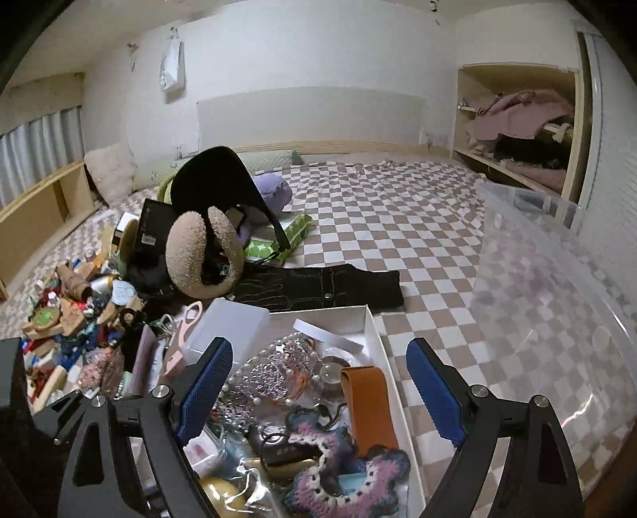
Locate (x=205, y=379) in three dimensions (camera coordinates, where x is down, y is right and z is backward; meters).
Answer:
(0.040, -0.043, -0.079)

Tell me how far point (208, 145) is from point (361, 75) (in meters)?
0.859

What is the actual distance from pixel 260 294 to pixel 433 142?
1306 mm

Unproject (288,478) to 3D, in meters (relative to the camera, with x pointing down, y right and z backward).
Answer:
(0.171, -0.028, -0.152)

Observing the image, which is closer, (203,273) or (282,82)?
(203,273)

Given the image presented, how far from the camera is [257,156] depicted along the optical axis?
3.466ft

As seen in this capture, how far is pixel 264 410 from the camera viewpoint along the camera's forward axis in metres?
0.182

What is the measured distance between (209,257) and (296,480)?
37.0 centimetres

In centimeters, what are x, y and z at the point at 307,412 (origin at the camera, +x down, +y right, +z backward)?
(11.9, -1.2, -18.8)

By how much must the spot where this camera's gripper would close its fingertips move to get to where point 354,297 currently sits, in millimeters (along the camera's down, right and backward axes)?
(-1, 49, -236)

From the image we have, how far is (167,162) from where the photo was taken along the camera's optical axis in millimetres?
1021

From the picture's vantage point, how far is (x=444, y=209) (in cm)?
66.0

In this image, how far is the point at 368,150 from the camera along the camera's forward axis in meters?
1.164

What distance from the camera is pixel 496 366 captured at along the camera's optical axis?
263 mm

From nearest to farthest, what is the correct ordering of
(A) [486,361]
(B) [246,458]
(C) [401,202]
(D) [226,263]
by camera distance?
(B) [246,458] < (A) [486,361] < (D) [226,263] < (C) [401,202]

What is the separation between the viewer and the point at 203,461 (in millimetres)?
143

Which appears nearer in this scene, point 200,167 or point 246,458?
point 246,458

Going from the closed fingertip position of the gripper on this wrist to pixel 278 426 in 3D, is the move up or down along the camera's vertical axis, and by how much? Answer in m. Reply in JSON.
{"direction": "down", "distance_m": 0.093}

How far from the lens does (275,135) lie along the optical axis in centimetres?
107.9

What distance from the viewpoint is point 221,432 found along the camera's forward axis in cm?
18.2

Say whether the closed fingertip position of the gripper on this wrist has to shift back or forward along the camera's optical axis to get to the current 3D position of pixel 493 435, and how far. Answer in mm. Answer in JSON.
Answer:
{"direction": "back", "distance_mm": 83}

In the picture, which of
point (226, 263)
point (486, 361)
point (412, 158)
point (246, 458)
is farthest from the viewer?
point (412, 158)

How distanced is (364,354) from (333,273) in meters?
0.154

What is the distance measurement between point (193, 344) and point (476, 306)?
1.311 feet

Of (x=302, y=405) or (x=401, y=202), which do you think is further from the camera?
(x=401, y=202)

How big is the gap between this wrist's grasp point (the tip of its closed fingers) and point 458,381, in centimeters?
7.4

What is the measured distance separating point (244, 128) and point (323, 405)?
1.246m
